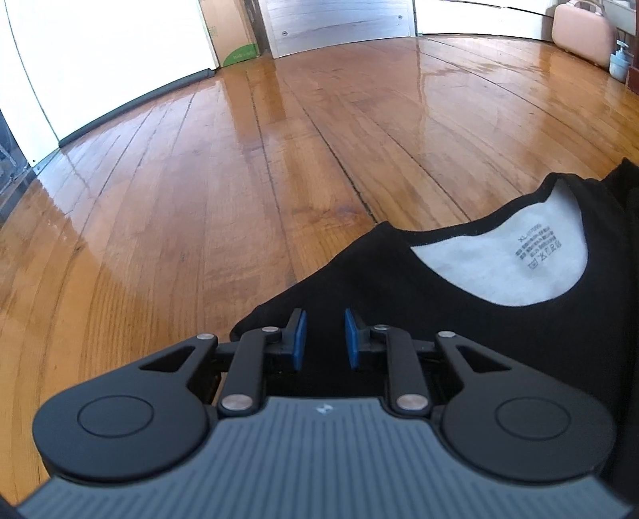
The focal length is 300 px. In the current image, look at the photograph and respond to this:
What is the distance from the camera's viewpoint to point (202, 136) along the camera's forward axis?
1.226 feet

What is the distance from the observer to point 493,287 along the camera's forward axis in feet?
0.506

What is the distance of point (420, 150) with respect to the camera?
0.850ft

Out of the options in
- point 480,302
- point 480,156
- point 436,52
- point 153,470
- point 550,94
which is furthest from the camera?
point 436,52

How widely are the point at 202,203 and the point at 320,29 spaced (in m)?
0.689

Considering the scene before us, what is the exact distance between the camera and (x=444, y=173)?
0.763 feet

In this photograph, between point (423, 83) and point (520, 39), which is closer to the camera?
point (423, 83)

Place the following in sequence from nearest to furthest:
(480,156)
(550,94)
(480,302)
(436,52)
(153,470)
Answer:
(153,470), (480,302), (480,156), (550,94), (436,52)

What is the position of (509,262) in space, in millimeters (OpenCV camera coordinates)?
(119, 5, 162)

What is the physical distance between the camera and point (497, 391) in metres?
0.060

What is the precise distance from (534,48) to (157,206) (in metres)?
1.124

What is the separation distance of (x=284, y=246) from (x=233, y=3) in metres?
0.819

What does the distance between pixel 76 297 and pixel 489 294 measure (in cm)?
34.1

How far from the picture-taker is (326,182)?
0.815ft

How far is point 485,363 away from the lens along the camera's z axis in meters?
0.077

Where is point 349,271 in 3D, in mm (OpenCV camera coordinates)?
(17, 11, 181)

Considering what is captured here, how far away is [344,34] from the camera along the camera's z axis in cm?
66.6

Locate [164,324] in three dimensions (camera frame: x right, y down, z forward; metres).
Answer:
(-0.107, 0.049, 0.182)

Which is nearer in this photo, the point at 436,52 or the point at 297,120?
the point at 297,120

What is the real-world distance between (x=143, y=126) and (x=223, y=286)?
0.514 metres

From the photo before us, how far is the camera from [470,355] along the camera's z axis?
0.082 metres

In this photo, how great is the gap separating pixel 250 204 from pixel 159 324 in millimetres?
123

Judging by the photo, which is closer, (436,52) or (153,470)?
(153,470)
